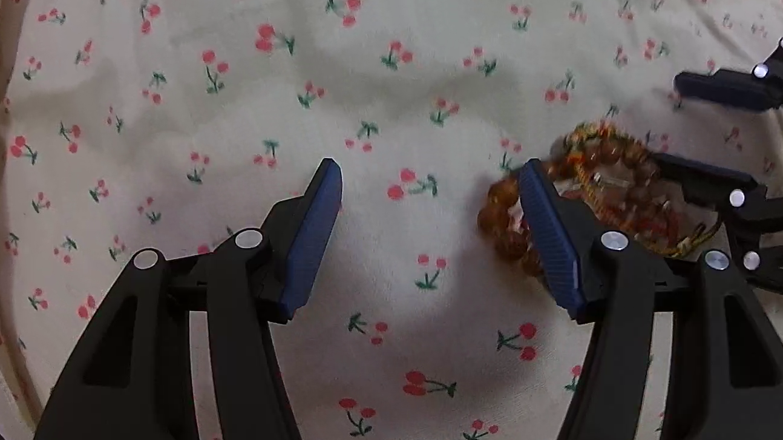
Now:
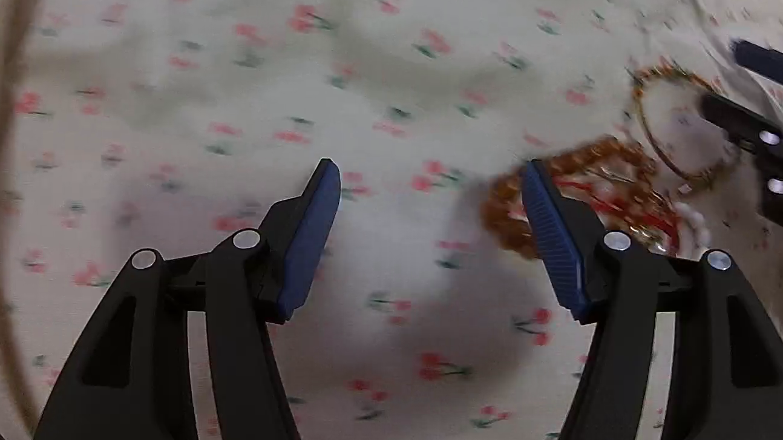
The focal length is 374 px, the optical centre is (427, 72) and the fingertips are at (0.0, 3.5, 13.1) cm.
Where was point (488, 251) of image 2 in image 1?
[470, 266]
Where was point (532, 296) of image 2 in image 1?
[519, 311]
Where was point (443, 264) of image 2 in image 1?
[427, 279]
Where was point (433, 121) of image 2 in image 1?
[405, 134]
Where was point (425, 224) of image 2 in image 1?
[405, 241]
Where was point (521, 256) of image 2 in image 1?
[506, 269]
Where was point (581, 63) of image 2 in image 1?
[561, 58]
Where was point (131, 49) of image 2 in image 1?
[106, 84]
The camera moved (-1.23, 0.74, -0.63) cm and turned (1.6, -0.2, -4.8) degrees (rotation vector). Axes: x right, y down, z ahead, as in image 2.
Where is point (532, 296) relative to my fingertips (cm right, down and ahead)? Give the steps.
Match in image 1: (519, 311)
Lens distortion: too large to triangulate
Depth ≈ 11.5 cm
Right of the camera ≈ 3.8 cm
Down from the camera ≈ 8.2 cm
Offset = (right, down, depth) - fingertips = (3.8, 8.2, 11.5) - (0.0, 3.5, 13.1) = (3.8, 4.7, -1.6) cm
Would the fingertips close on that exact spot? no
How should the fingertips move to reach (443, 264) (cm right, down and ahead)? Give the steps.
Match in image 1: (427, 279)
Lens distortion: too large to triangulate
Depth ≈ 11.8 cm
Right of the camera ≈ 0.6 cm
Down from the camera ≈ 6.7 cm
Offset = (right, down, depth) - fingertips = (0.6, 6.7, 11.8) - (0.0, 3.5, 13.1) = (0.6, 3.2, -1.3) cm
Would the fingertips close on that exact spot? no
